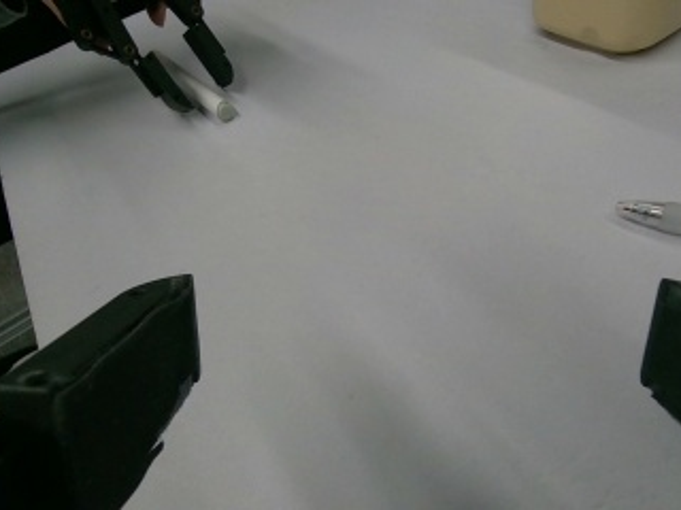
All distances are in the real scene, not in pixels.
The straight-line distance between the spot at <160, 20> and the spot at <430, 77> is 206 mm.
Between the spot at <526, 341> and the spot at <413, 79>, the lens is nearest to the spot at <526, 341>.
The estimated depth of the spot at <160, 20> from the camera is 341 mm.
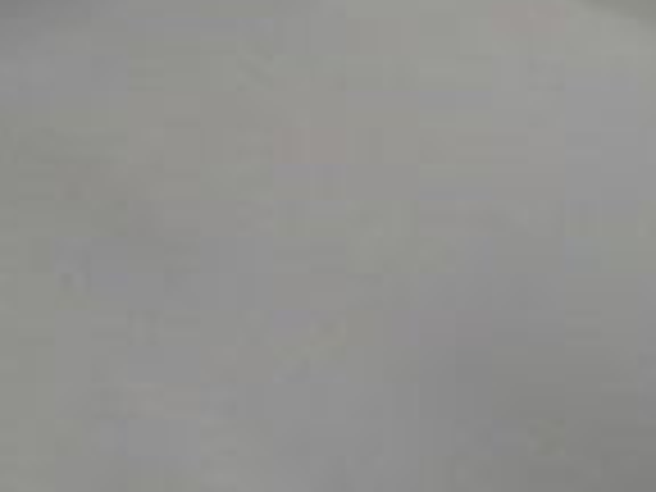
The straight-line distance between the spot at <79, 439> and the spot at <111, 75> is 122 mm.
Between the spot at <398, 466> and the spot at <457, 211>, the lens is nearest to the spot at <398, 466>.
The estimated depth of the spot at <348, 2> from the camera is 279 mm.
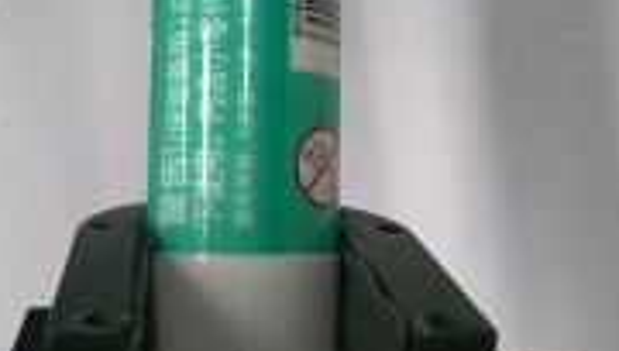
The straight-line distance between the spot at <1, 246> and the spot at <1, 132> is 35 mm.
The estimated depth of the spot at <400, 166> from the camera is 187 mm.
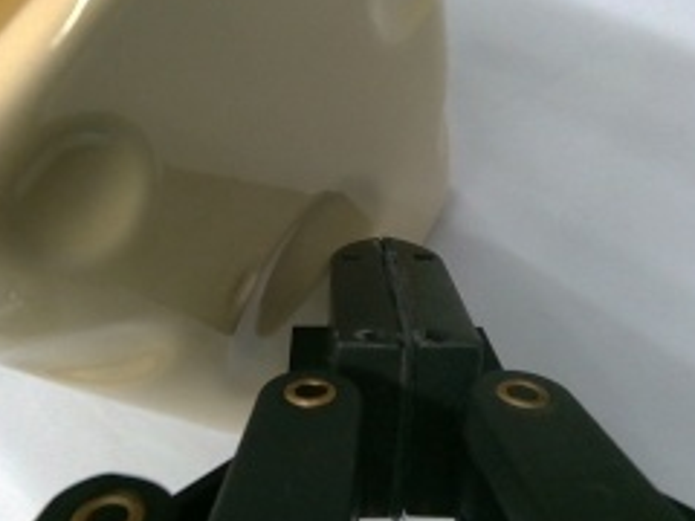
The straight-line distance between the spot at <635, 363> and the spot at <577, 44> is 75 mm.
The estimated depth of the spot at <658, 88> from the camera is 143 mm.
